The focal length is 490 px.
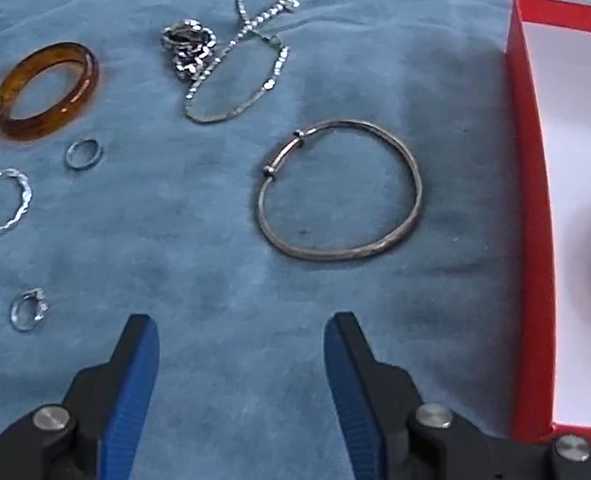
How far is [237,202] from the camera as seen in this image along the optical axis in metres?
0.203

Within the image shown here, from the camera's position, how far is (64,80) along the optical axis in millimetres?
269

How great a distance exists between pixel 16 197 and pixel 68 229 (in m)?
0.048

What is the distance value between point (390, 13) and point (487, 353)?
0.200 m

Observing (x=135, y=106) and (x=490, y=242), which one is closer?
(x=490, y=242)

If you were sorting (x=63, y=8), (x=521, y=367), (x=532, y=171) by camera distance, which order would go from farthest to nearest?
(x=63, y=8)
(x=532, y=171)
(x=521, y=367)

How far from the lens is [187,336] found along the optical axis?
175 millimetres

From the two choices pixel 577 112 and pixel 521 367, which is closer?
pixel 521 367

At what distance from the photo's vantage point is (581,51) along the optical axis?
0.714 ft

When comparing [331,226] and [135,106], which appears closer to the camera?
[331,226]

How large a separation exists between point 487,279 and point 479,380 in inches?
1.49

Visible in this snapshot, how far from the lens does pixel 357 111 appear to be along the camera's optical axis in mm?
218

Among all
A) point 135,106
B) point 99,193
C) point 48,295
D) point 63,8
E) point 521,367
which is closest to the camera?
point 521,367

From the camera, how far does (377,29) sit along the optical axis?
0.248 m

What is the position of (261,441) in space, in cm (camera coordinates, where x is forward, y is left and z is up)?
(15.1, 1.0, -6.7)

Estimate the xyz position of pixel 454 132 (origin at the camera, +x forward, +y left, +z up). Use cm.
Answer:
(20.5, -7.2, 4.6)

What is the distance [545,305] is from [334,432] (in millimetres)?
78

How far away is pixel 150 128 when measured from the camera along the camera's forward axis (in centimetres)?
23.6

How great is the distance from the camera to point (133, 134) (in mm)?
236

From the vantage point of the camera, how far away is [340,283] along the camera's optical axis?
177mm

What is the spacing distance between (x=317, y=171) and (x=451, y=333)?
88 mm

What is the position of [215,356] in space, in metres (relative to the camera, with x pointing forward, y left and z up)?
(0.169, 0.028, -0.042)

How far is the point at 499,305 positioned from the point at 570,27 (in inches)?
6.25
